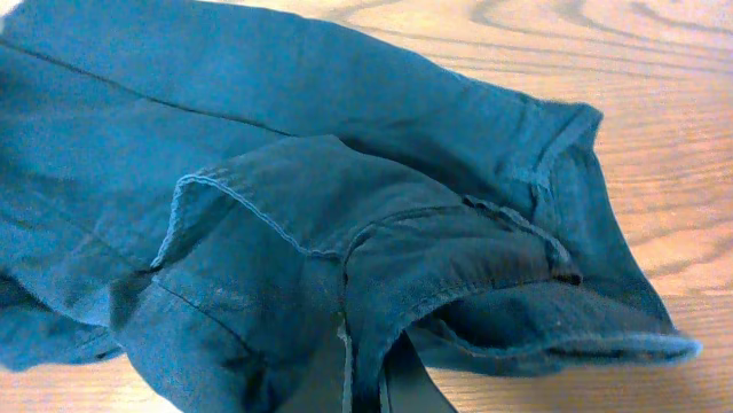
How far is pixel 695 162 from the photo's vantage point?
0.30 meters

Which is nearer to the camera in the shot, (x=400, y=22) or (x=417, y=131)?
(x=417, y=131)

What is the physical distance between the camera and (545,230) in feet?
0.87

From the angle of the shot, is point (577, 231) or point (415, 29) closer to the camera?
point (577, 231)

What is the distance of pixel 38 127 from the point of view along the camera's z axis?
0.851 ft

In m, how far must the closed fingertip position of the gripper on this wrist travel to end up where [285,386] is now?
0.12

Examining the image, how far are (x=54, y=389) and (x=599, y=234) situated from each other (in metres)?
0.36

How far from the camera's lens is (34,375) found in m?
0.21

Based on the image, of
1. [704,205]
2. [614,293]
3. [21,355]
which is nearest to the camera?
[21,355]

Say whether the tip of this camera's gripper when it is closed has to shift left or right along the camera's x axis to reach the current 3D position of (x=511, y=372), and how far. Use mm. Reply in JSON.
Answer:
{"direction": "right", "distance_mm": 91}

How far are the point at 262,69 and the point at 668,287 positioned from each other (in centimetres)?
34.1

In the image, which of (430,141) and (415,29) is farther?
(415,29)

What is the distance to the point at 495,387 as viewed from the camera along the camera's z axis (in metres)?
0.23

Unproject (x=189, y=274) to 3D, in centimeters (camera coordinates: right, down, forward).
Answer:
(-10.1, 4.1, 21.5)

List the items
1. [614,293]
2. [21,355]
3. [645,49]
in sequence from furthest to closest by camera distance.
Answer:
[645,49]
[614,293]
[21,355]

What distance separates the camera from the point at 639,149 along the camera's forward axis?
303 mm

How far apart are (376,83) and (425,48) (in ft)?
0.23

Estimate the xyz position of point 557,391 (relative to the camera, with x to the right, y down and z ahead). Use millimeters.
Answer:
(121, 116, 229)

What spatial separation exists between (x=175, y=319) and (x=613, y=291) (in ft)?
0.90

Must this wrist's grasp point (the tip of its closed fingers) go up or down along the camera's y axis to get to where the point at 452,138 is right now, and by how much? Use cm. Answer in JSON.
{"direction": "up", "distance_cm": 8.6}

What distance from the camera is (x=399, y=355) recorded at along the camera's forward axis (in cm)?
7.3

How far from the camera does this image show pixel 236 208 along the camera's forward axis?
22.8 centimetres

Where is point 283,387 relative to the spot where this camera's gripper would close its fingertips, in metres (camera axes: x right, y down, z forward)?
(-0.042, 0.061, 0.100)

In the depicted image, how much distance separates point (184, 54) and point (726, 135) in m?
0.46

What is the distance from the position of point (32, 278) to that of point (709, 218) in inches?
18.37

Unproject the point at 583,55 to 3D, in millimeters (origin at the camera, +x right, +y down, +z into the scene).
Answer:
(202, -136, 338)

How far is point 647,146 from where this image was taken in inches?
11.99
